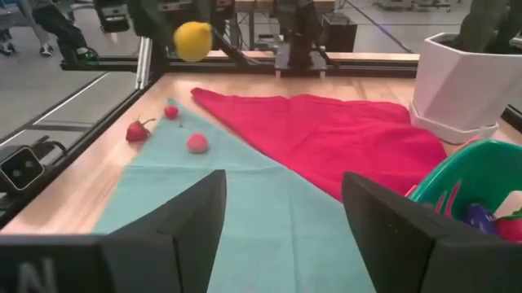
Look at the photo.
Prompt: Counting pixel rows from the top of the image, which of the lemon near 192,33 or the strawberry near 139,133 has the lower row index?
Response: the lemon

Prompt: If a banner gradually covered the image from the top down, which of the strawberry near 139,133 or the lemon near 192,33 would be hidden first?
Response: the lemon

